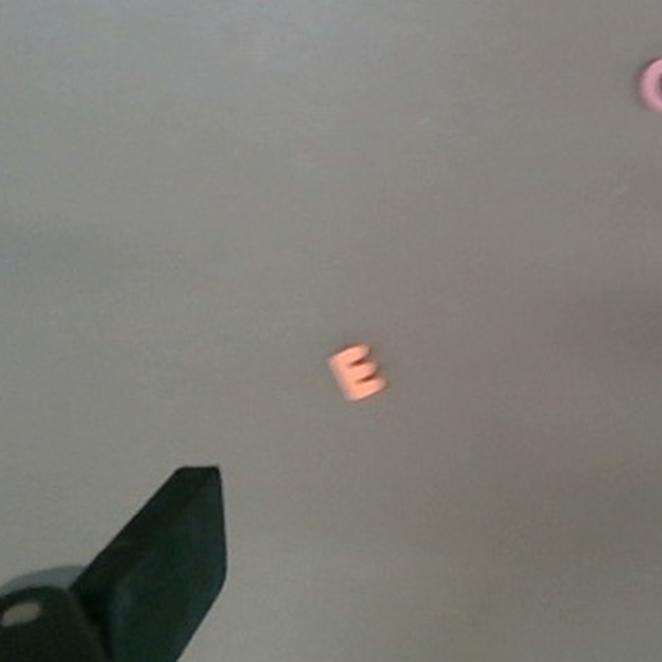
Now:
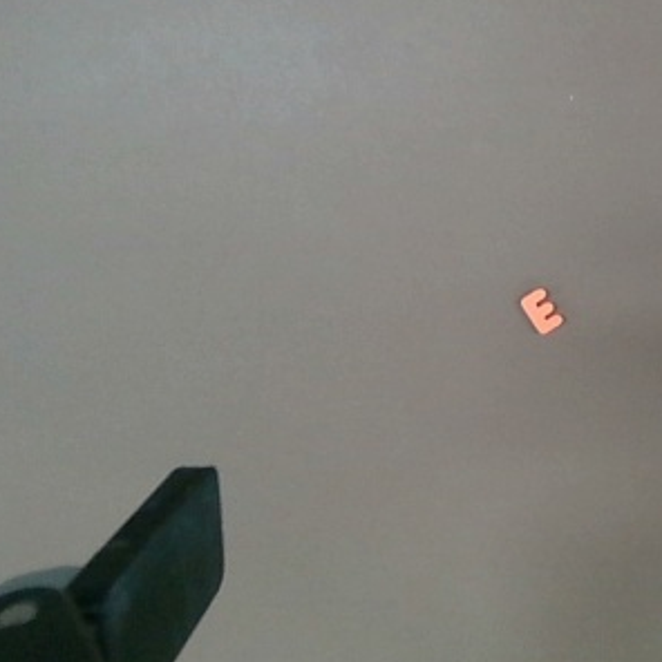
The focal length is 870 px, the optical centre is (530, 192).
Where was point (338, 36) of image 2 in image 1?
[143, 7]
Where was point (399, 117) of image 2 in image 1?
[208, 116]
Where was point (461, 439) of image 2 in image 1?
[246, 509]
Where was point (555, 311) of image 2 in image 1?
[375, 375]
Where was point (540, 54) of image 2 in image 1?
[390, 63]
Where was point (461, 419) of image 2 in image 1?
[248, 486]
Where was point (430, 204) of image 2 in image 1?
[236, 227]
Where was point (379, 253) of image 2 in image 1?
[167, 278]
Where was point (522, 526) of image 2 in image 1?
[307, 618]
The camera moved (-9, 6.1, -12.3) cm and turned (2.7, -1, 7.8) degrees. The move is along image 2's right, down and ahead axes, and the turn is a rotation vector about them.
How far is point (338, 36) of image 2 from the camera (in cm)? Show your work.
Same point in image 1: (143, 7)
Lens distortion: small
With the camera's turn undone = (143, 7) rotated by (-2.7, 1, -7.8) degrees = (145, 103)
Shift in x = 145 − 338 = -193 px
Pixels from centre = 145 − 530 = -385 px
Depth = (focal length × move right − pixels from centre × move ahead) / shift = (870 × (-9) − (-385) × (-12.3)) / (-193) = (-7830 − 4735.5) / (-193) = -12565.5 / (-193) = 65.1 cm
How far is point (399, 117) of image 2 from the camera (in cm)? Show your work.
Same point in image 1: (208, 116)
Lens distortion: small
With the camera's turn undone = (208, 116) rotated by (-2.7, 1, -7.8) degrees = (221, 200)
Shift in x = 221 − 399 = -178 px
Pixels from centre = 221 − 530 = -309 px
Depth = (focal length × move right − pixels from centre × move ahead) / shift = (870 × (-9) − (-309) × (-12.3)) / (-178) = (-7830 − 3800.7) / (-178) = -11630.7 / (-178) = 65.3 cm
